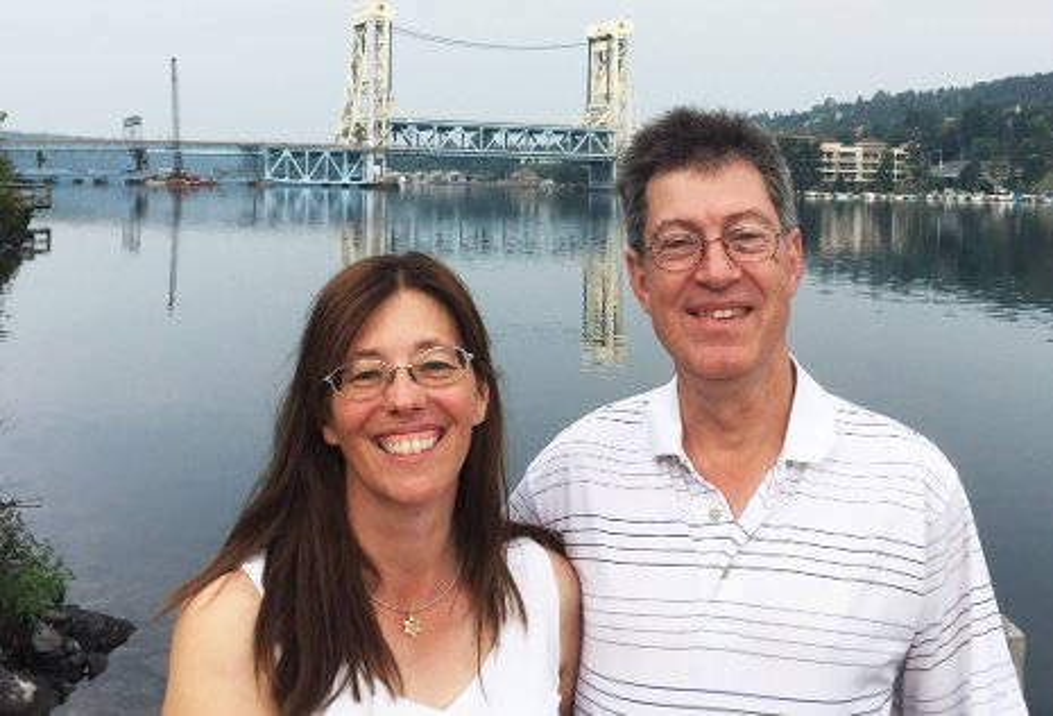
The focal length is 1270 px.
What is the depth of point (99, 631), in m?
5.785
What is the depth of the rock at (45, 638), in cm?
551.6
